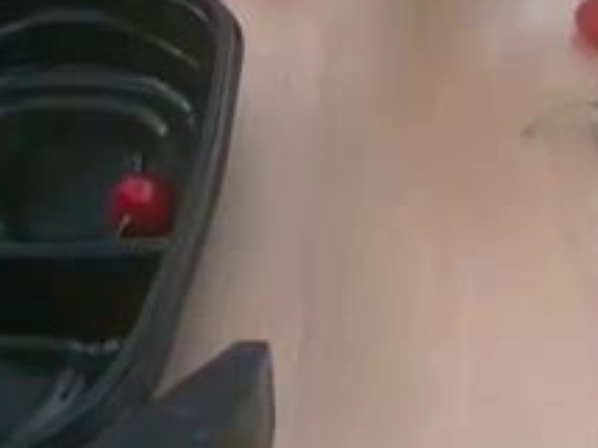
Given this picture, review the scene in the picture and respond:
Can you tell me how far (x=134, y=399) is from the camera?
24.0 cm

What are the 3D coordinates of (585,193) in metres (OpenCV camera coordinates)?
(0.112, -0.012, 0.345)

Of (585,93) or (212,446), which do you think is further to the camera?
(585,93)

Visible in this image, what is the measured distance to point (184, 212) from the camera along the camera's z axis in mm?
270

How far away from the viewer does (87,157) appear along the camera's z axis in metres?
0.371

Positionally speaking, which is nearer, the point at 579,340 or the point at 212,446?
the point at 212,446

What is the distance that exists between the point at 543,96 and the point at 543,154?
3.8cm

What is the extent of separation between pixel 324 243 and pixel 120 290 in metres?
0.083

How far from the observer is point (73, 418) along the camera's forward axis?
0.750ft

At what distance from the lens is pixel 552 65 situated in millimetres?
400

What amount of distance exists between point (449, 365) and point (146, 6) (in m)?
0.193

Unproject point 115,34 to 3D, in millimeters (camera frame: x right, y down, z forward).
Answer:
(-75, -78, 383)

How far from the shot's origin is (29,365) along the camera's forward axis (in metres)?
0.296

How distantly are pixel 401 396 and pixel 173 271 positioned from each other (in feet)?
0.281

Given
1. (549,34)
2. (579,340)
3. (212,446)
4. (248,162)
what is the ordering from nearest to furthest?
(212,446) < (579,340) < (248,162) < (549,34)

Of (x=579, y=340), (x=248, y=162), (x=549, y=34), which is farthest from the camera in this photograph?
(x=549, y=34)

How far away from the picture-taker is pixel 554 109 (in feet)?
1.247

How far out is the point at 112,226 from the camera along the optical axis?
34.0 cm

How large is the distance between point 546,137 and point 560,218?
4.6 centimetres

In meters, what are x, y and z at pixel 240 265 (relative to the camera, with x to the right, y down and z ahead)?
(-0.021, 0.015, 0.330)

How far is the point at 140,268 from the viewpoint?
10.93 inches

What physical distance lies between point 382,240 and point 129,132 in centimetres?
11.6

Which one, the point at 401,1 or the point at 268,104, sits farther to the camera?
the point at 401,1
